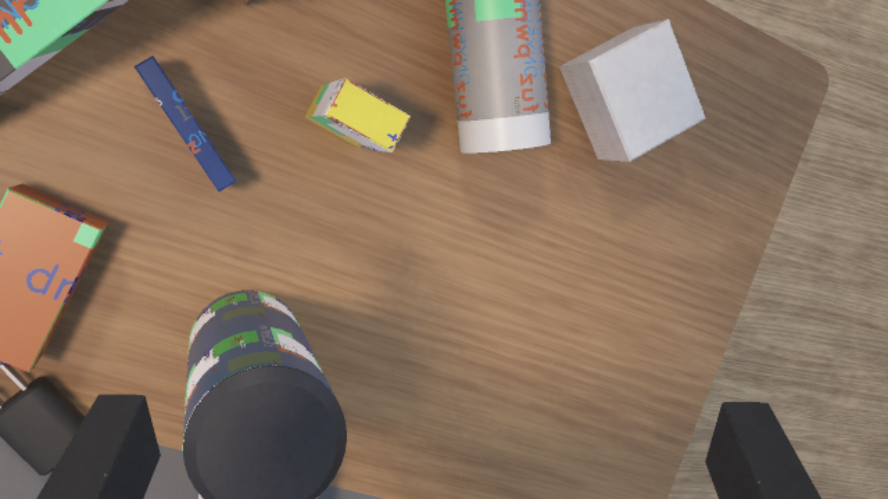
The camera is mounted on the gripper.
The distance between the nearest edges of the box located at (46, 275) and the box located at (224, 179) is 1.9 inches.
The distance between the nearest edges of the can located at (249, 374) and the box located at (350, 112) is 3.3 inches.
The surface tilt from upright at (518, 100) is 89 deg.
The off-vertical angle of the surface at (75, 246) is 90 deg.
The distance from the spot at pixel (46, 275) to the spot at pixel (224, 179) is 3.2 inches.
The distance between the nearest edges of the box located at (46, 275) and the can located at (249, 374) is 2.1 inches.
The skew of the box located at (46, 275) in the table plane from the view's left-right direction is 62 deg.
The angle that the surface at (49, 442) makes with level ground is 0 deg.
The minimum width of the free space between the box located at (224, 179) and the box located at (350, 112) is 1.7 inches.
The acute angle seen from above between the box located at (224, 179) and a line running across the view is 59 deg.
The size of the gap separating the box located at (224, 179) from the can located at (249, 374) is 2.0 inches.
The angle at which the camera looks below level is 71 deg.
